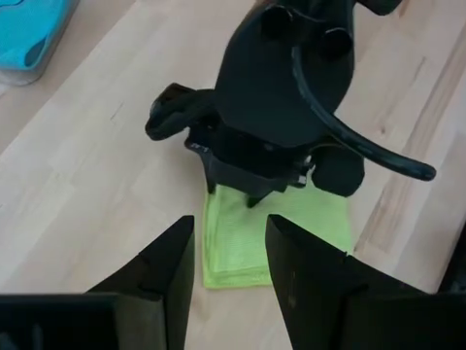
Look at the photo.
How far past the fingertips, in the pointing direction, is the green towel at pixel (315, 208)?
21.2 cm
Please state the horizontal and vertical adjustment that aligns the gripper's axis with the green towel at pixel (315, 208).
11.4 cm to the right / 9.1 cm down
